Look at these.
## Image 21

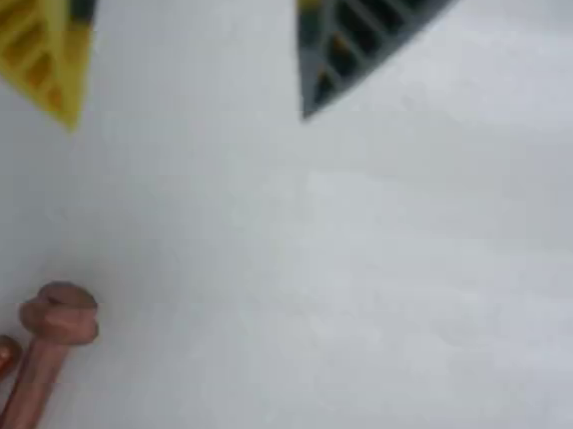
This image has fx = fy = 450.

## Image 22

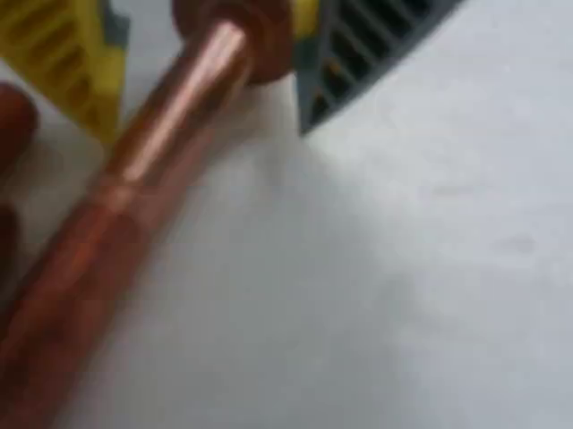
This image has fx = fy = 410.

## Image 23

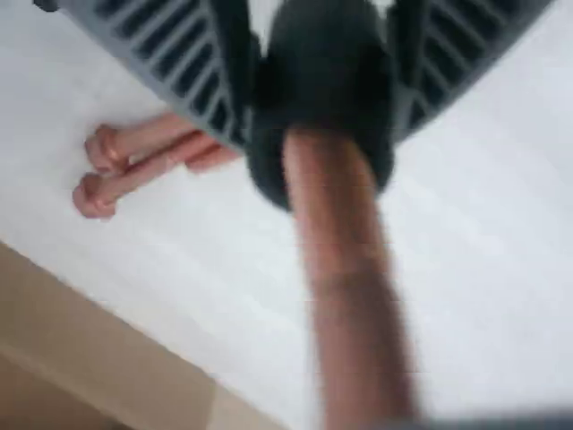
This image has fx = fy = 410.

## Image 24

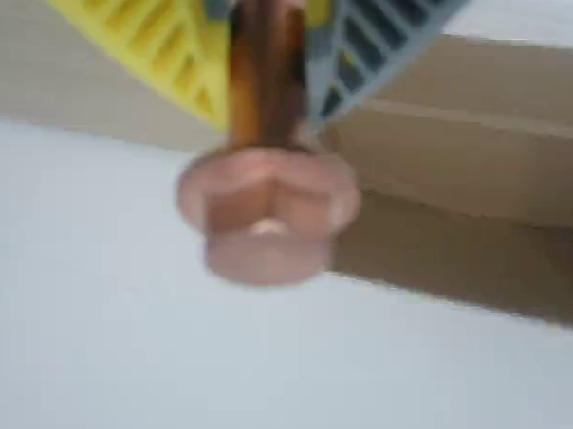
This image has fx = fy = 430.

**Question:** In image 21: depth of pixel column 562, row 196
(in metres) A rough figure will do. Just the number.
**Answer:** 0.25

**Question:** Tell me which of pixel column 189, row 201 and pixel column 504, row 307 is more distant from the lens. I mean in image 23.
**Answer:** pixel column 189, row 201

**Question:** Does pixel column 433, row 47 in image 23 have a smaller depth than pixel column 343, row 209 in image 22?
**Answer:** Yes.

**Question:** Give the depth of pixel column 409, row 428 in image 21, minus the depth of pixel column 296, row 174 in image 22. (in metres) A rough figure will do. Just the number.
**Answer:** 0.12

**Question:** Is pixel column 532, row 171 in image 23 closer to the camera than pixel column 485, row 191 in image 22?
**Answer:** No.

